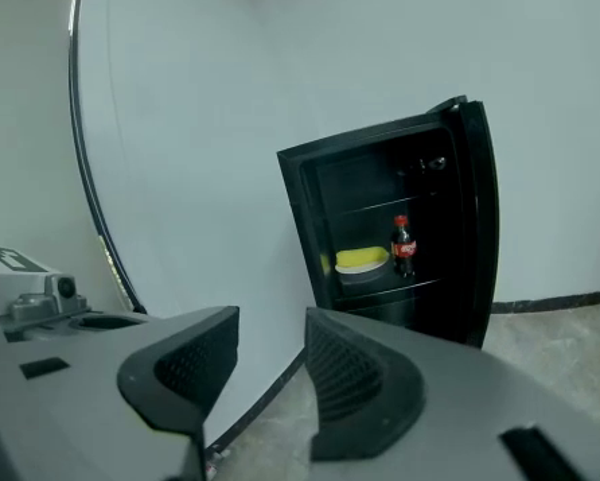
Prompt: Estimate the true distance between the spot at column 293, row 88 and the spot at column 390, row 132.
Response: about 90.2 cm

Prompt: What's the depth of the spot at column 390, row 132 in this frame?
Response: about 34.2 cm

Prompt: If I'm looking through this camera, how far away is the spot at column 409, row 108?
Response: about 79.0 cm

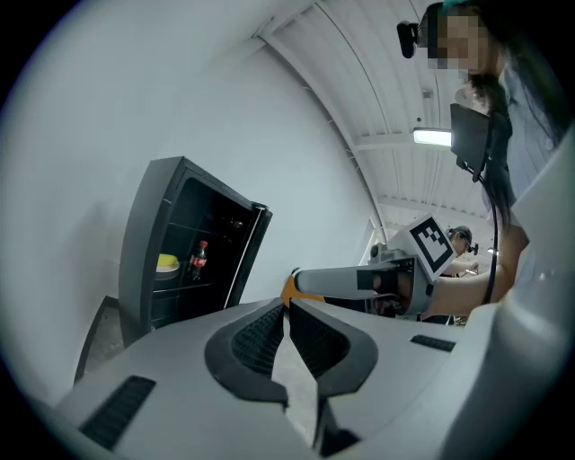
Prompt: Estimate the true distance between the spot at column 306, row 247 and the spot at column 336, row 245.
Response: about 87.8 cm

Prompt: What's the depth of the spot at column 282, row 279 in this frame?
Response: about 171.1 cm

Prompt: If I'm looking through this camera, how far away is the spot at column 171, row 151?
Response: about 68.2 cm

